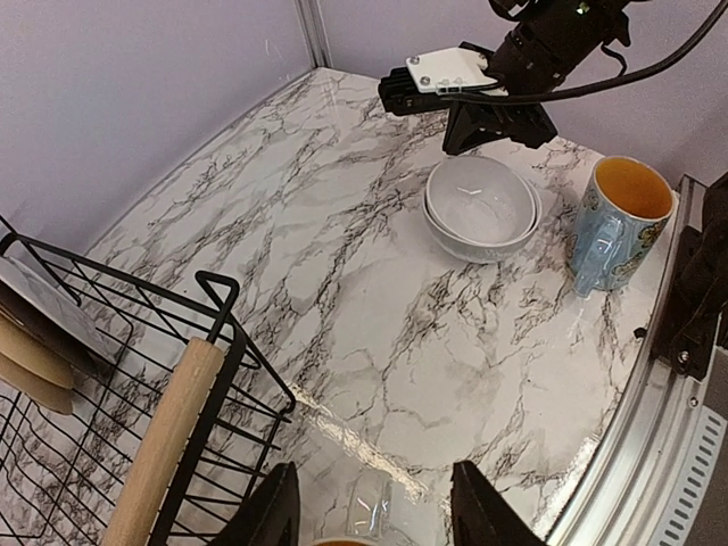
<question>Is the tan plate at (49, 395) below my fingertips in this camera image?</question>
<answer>No.</answer>
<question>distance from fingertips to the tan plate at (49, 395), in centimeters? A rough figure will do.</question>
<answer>About 38 centimeters.</answer>
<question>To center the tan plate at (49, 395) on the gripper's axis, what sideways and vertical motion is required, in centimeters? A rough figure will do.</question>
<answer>32 centimeters left, then 13 centimeters down.</answer>
